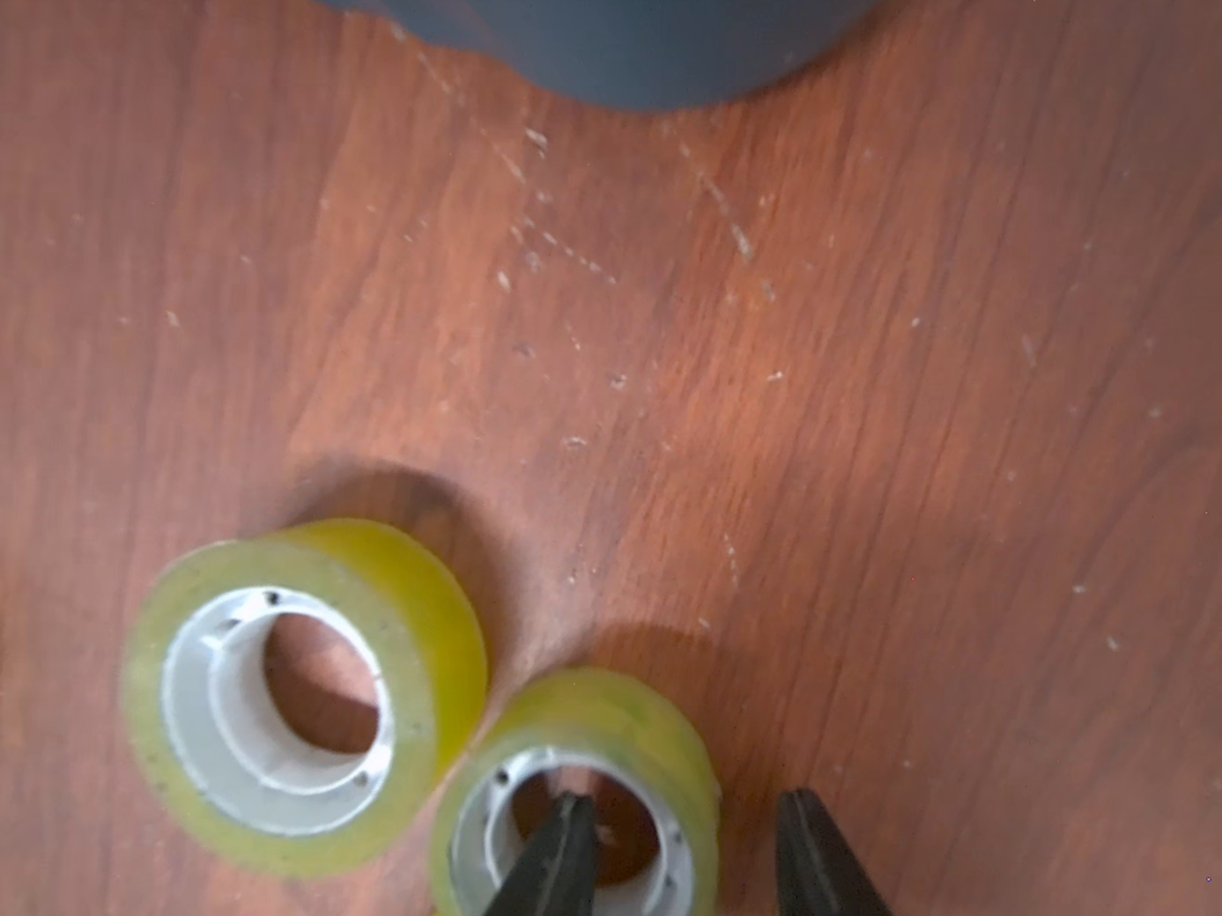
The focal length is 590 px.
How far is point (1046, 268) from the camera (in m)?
0.087
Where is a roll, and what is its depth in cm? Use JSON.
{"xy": [280, 804], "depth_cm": 9.0}
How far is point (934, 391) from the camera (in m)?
0.090
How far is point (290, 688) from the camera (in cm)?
10.4
